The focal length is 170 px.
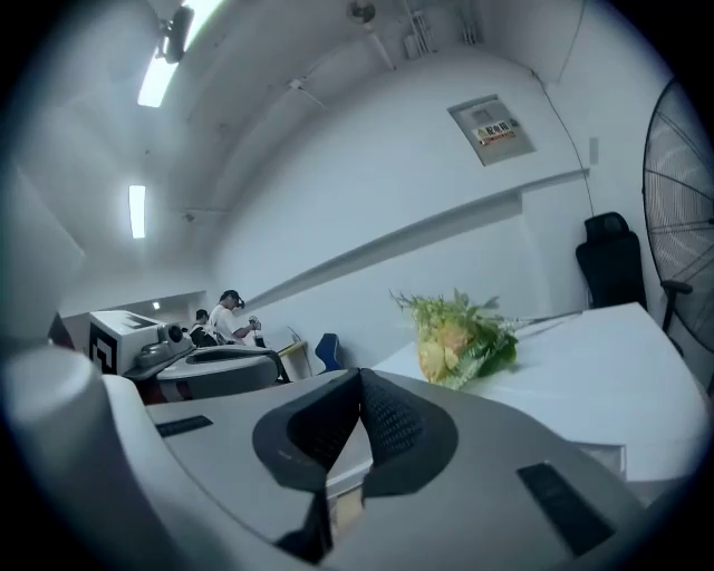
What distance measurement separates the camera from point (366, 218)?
126.8cm

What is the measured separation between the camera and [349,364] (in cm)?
171.9

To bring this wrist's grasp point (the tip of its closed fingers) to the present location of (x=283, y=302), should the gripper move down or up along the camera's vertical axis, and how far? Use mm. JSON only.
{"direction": "down", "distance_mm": 156}

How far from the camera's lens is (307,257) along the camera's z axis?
5.323 ft

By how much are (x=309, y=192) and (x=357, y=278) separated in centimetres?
97.8

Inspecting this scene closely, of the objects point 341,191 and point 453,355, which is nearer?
point 453,355

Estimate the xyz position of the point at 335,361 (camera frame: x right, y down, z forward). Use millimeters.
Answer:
(-219, 667, 1406)

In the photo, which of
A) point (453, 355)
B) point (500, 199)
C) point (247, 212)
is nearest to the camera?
point (453, 355)

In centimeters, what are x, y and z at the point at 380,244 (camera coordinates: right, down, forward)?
(17.5, -34.9, 136.4)

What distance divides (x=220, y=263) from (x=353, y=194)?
3108mm

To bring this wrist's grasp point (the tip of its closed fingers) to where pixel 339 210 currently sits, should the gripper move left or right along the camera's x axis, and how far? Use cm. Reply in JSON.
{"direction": "left", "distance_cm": 16.7}

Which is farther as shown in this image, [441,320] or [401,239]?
[401,239]

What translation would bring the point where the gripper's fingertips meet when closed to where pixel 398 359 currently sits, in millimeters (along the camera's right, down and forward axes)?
(85, 93, 208)

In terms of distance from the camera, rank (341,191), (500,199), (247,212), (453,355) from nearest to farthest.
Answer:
(453,355)
(500,199)
(341,191)
(247,212)

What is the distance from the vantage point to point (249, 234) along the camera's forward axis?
6.793 feet

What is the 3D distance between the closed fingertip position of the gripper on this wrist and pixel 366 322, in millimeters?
1466

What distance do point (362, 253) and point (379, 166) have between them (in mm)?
732

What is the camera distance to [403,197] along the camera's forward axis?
3.634 feet

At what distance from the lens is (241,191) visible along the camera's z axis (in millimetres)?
2021

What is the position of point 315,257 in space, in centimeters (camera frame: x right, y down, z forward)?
(-43.2, -28.7, 157.4)

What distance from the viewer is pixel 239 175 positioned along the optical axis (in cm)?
175.1

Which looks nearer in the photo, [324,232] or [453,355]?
[453,355]

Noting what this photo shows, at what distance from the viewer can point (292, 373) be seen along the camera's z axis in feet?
7.382

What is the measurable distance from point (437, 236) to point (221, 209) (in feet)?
10.242

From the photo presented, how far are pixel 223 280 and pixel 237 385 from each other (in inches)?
147.42

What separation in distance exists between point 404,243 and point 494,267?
0.694m

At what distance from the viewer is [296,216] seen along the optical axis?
5.293 feet
